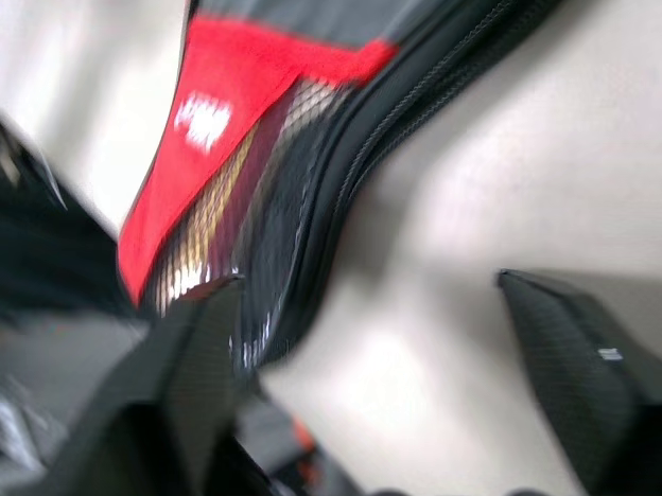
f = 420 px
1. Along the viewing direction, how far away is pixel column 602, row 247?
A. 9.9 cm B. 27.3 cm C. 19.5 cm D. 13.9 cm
A
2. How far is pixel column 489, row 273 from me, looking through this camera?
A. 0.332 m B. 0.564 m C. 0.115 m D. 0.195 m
C
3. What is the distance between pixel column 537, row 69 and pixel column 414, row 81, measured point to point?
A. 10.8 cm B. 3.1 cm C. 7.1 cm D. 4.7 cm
B
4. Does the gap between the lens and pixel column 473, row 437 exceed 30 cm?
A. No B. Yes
A
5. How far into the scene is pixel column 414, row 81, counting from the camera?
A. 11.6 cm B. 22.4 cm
A
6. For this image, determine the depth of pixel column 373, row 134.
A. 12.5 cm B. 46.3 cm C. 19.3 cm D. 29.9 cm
A
